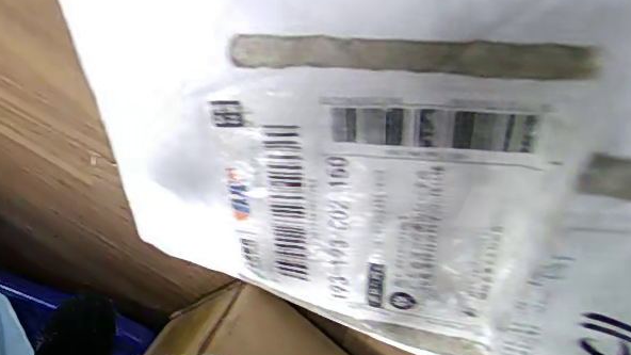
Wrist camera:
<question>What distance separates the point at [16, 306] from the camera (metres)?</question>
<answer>Approx. 0.32m.</answer>
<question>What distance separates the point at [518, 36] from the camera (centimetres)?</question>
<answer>Approx. 12cm.</answer>
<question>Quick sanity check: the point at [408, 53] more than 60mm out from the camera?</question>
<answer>Yes.</answer>
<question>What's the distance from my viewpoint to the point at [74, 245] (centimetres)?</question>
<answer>Approx. 28cm.</answer>
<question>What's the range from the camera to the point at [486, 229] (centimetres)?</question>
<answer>Approx. 15cm.</answer>
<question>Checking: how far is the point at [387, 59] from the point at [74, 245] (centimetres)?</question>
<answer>Approx. 21cm.</answer>
